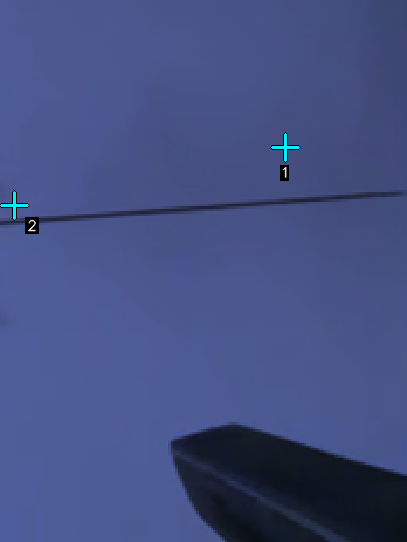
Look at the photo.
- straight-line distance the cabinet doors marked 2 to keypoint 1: 233 millimetres
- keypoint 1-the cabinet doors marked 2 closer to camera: the cabinet doors marked 2
